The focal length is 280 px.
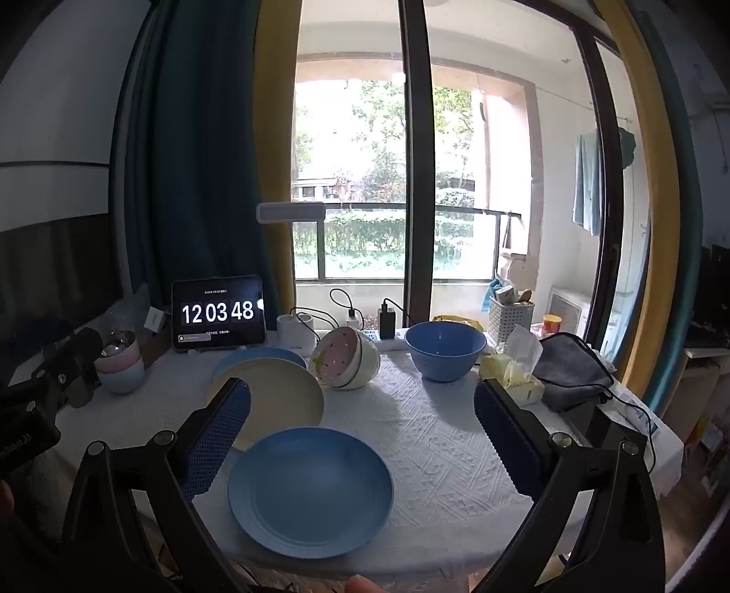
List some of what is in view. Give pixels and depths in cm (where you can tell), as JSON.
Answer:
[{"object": "cream plate", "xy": [278, 392], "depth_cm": 45.1}, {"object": "tablet clock", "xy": [218, 315], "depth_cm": 63.2}, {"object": "grey cloth", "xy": [570, 372], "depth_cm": 44.5}, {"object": "pink spotted bowl", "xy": [345, 363]}, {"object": "steel bowl", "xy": [117, 365]}, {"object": "blue bowl", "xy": [445, 349]}]

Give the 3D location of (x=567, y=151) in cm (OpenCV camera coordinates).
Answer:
(179.1, -127.1, 168.8)

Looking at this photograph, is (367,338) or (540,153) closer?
(367,338)

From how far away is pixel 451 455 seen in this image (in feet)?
1.131

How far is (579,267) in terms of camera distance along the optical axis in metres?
2.012

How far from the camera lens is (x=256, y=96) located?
502 mm

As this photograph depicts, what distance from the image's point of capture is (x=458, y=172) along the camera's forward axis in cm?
198.3

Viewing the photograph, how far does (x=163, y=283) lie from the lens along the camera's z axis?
2.196ft

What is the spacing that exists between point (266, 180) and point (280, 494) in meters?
0.615

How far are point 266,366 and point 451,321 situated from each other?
40.0cm

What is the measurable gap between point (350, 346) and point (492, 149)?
2.148 metres

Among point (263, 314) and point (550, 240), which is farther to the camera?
point (550, 240)

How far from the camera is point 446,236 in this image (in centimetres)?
219.9

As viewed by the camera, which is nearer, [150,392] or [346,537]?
[346,537]

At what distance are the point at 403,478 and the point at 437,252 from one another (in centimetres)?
211.2

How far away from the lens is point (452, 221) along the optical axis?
7.065 ft

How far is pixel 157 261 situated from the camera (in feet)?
2.118

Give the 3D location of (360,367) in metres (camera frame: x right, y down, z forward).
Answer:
(0.000, 0.119, 0.469)
